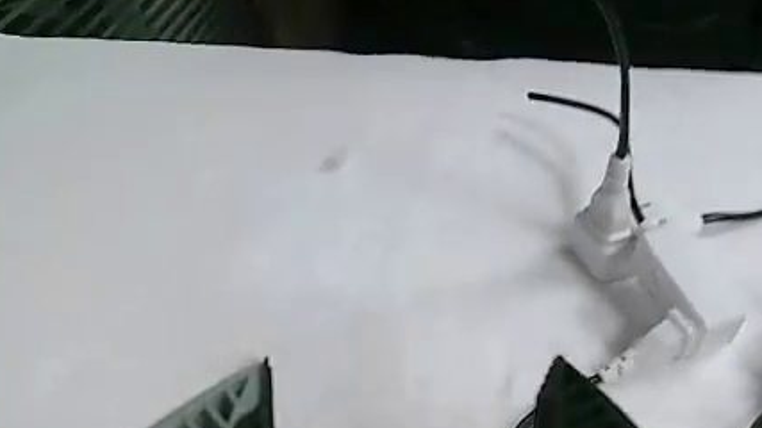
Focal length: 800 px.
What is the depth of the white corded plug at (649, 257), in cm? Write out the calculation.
Real span ≈ 7.9 cm
Opposite edges: (602, 183), (710, 351)
Span in pixels = √((710 - 602)² + (351 - 183)²) = 200 px
Distance from the camera = focal length × real span / span in pixels = 800 × 7.9 / 200 = 31.6 cm
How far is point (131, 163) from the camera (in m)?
0.465
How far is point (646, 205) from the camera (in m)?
0.370
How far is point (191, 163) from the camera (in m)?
0.459
